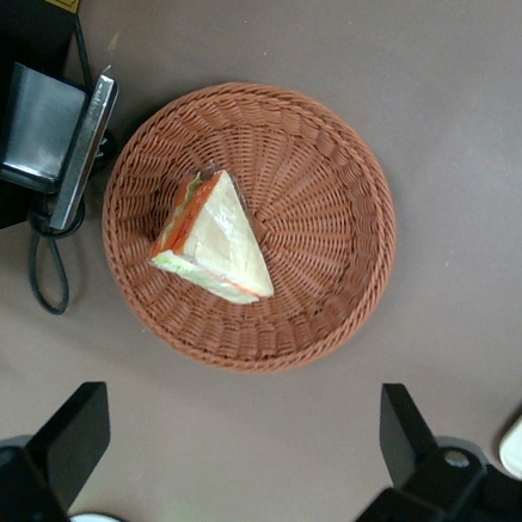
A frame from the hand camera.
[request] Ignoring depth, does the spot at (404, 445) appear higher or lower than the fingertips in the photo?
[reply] Lower.
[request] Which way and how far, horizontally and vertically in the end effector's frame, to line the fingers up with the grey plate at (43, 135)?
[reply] Left by 22.0cm / up by 10.7cm.
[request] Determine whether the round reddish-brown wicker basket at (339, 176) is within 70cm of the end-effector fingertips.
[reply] Yes.
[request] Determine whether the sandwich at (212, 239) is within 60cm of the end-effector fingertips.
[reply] Yes.
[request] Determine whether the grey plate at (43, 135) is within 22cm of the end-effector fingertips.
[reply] No.
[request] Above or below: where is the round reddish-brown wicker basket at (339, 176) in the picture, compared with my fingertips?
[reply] Above.
